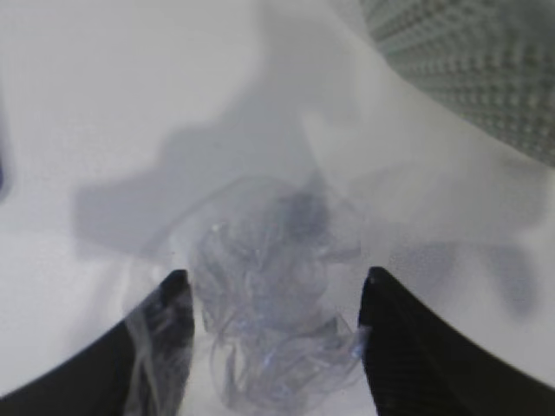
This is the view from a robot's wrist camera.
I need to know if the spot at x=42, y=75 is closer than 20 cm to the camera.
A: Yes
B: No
A: Yes
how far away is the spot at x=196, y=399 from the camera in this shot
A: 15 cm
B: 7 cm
A: 15 cm
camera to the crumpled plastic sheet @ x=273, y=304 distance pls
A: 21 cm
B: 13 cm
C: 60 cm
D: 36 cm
B: 13 cm
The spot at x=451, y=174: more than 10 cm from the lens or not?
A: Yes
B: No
A: Yes
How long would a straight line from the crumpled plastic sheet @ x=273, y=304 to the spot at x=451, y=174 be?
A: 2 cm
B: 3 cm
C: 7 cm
C: 7 cm
